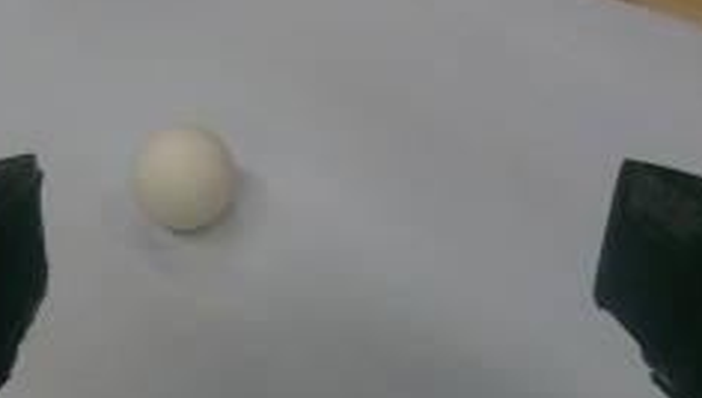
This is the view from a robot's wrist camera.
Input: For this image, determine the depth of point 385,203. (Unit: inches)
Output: 10.5
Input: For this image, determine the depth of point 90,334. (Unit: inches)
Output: 8.6
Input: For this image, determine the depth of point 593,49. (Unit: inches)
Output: 13.5
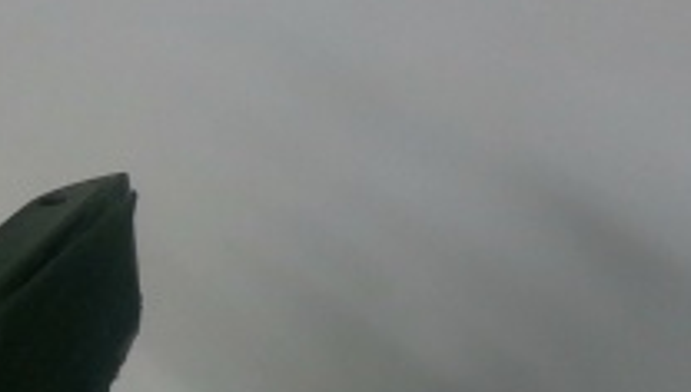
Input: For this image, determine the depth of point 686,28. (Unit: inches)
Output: 8.3
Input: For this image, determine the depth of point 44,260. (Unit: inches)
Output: 2.9
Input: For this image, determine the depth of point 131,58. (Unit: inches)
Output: 9.0
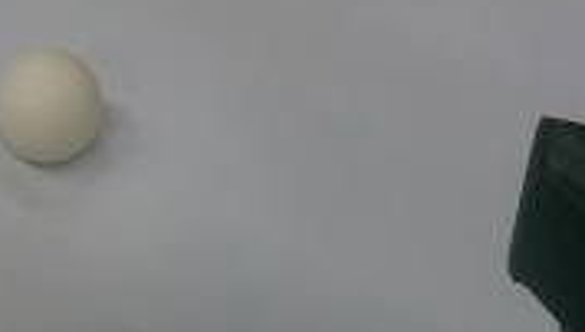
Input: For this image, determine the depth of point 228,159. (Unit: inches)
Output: 10.4
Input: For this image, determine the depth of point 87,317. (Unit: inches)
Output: 8.5
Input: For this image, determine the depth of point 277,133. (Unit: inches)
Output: 10.9
